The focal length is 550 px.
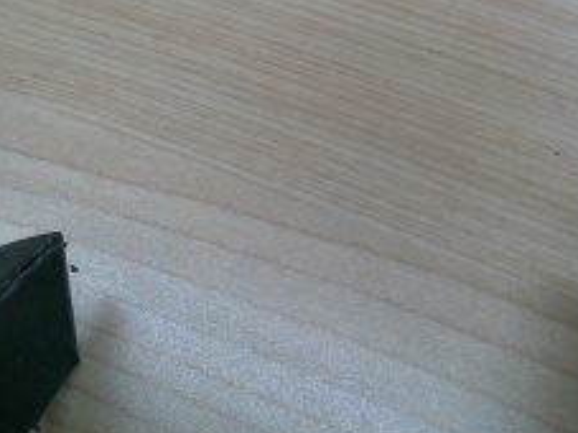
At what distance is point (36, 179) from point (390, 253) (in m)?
0.072

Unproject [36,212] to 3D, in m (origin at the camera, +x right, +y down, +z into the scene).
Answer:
(-0.049, -0.001, 0.108)

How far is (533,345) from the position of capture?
96 mm

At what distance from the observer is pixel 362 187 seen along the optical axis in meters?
0.111

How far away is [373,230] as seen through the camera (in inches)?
4.18

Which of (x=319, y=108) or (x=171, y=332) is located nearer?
(x=171, y=332)

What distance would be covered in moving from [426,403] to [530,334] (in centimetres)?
2.3

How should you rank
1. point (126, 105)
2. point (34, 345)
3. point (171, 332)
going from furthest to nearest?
point (126, 105) > point (171, 332) > point (34, 345)

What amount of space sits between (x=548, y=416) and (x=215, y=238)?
0.066 metres

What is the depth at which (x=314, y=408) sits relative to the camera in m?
0.091

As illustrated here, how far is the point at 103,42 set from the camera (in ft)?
0.420

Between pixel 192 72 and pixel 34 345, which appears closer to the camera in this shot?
pixel 34 345

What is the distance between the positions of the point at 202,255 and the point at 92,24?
6.7cm

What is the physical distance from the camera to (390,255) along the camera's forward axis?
0.104 metres

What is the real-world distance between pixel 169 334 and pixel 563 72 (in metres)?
0.103

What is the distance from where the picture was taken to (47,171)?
4.40 inches

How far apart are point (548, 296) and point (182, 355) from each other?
6.7 centimetres

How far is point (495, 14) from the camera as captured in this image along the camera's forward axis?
5.24 inches

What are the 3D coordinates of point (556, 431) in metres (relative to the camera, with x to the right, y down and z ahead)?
(0.044, 0.035, 0.091)

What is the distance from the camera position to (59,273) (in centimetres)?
8.1

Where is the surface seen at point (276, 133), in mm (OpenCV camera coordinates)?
(-3, -17, 116)

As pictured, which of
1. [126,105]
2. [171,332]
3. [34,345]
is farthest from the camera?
[126,105]

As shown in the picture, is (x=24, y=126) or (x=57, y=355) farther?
(x=24, y=126)
